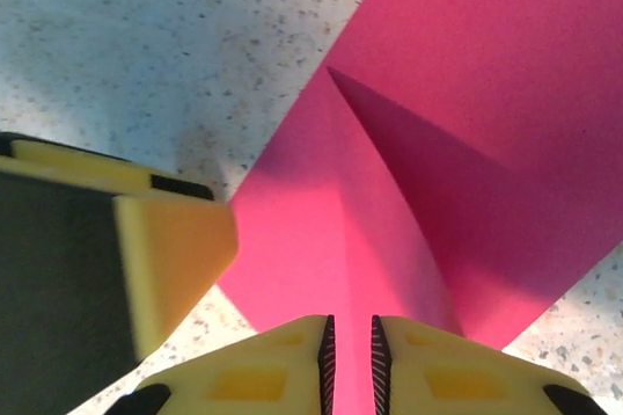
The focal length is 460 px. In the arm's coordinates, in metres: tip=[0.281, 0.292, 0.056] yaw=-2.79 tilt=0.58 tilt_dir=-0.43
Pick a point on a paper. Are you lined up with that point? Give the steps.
Paper: at (511, 103)
Spot straight below the gripper: (419, 276)
Error right in the image ≈ 0.026 m
Error up in the image ≈ 0.050 m
Image right, in the arm's axes = (cos(yaw), sin(yaw)) = (cos(-2.79), sin(-2.79)) = (-0.939, -0.344)
Image up, in the arm's axes = (-sin(yaw), cos(yaw)) = (0.344, -0.939)
Move = error right × image right + error up × image up = 0.026 × (-0.939, -0.344) + 0.050 × (0.344, -0.939) = (-0.007, -0.056) m
Target = tip + move = (0.281, 0.292) + (-0.007, -0.056) = (0.274, 0.236) m
Length of the move = √((-0.007)² + (-0.056)²) = 0.056 m
Lined up (within 0.02 m)? 0.056 ≥ 0.02, so no
